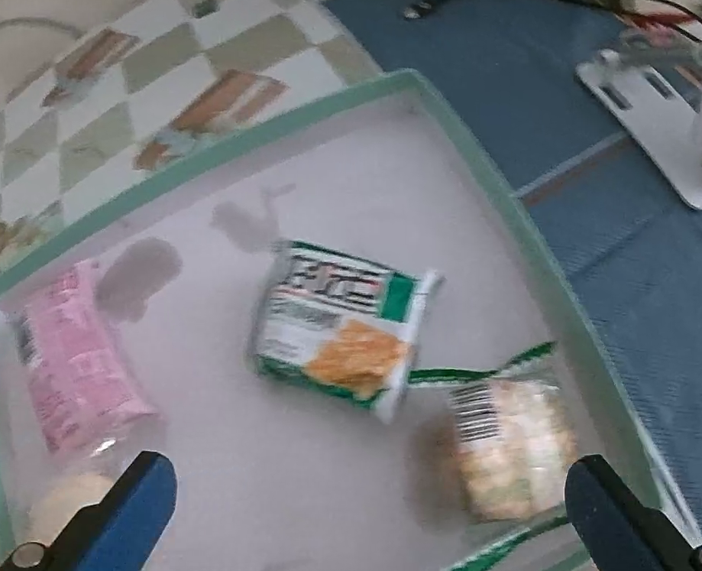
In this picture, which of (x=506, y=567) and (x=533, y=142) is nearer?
(x=506, y=567)

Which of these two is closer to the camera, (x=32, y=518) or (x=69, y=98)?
(x=32, y=518)

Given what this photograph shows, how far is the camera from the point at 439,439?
178 mm

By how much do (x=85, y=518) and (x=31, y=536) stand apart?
0.447 feet

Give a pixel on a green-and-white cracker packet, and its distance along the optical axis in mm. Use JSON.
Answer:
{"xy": [344, 330], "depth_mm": 174}

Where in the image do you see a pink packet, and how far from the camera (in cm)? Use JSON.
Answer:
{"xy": [72, 361], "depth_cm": 18.2}

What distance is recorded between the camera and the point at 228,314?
0.708 ft

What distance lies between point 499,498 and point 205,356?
14.1cm

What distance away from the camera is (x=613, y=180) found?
0.698 ft

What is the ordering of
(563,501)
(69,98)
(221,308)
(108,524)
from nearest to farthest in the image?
(108,524) → (563,501) → (221,308) → (69,98)

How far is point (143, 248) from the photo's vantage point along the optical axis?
0.24 meters

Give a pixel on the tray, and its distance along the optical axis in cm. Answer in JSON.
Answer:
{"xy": [466, 147], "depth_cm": 20.5}

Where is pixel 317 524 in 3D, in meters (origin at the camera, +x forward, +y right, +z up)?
(0.172, -0.014, -0.096)

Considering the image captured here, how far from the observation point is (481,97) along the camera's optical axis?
24.6cm

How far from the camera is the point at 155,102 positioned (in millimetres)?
293

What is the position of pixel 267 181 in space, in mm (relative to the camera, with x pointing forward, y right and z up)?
(242, -44, 55)

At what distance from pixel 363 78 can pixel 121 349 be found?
20.5 cm

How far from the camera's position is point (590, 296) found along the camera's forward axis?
0.630 feet

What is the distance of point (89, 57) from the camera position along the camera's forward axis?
1.120ft

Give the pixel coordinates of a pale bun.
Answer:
[69, 502]

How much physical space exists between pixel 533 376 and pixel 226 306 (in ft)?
0.46
